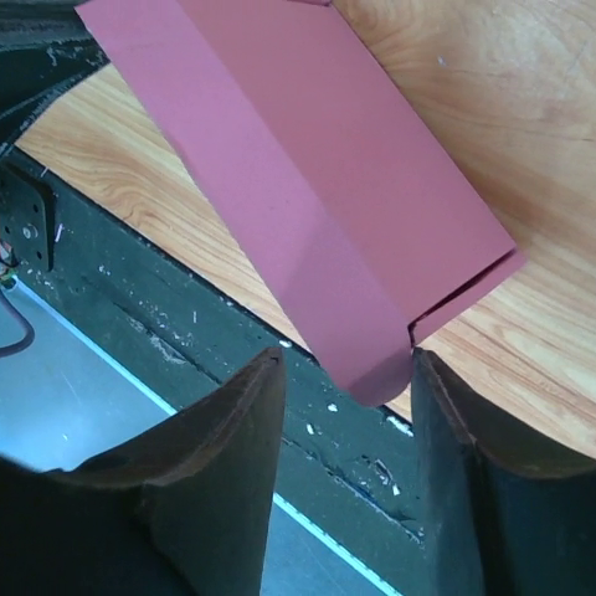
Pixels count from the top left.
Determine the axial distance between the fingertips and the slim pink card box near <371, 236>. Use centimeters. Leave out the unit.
2.1
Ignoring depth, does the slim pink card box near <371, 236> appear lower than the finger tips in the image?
no
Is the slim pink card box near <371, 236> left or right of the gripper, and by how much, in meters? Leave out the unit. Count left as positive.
-0.013
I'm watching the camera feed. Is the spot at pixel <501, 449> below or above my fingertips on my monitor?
below
